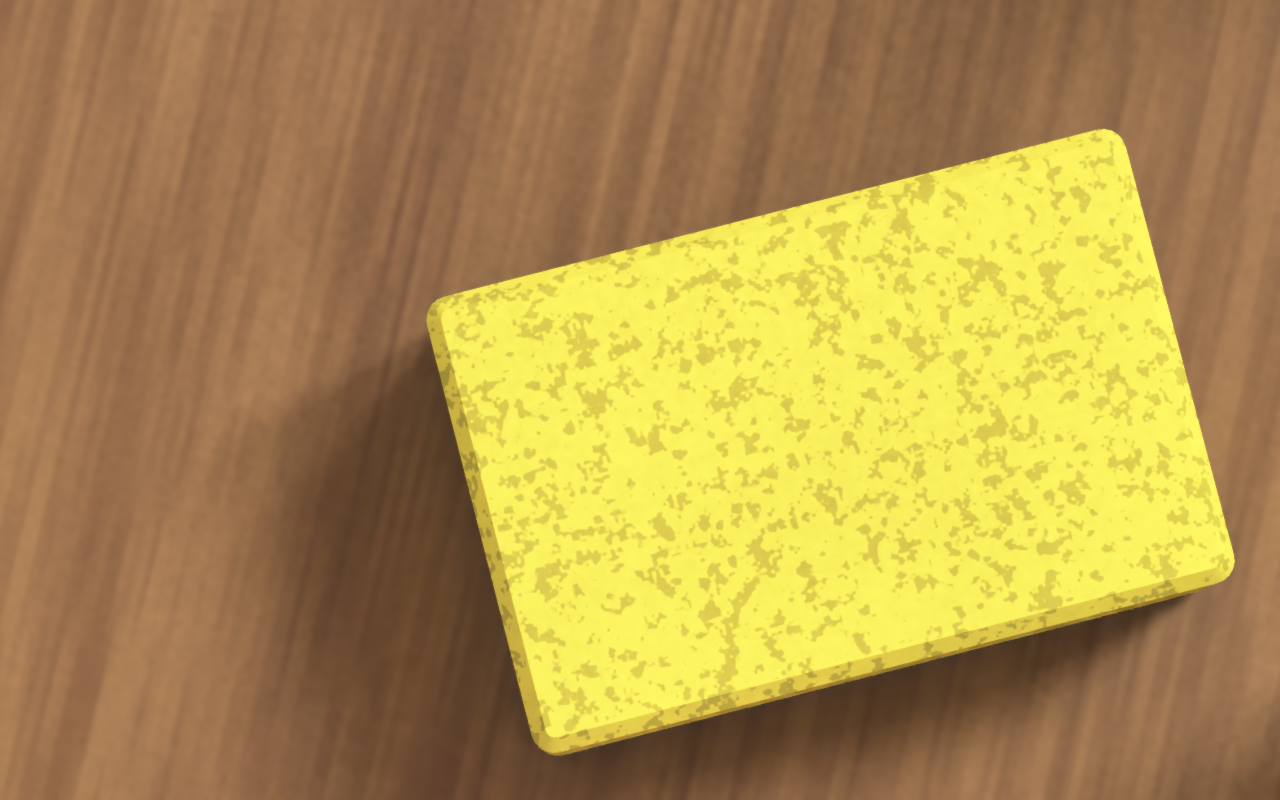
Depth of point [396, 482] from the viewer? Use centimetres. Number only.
79.1

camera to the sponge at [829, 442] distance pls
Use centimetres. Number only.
75.3

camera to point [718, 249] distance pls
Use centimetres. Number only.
75.5

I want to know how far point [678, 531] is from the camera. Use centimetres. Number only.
75.2

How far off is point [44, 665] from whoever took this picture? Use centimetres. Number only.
79.0

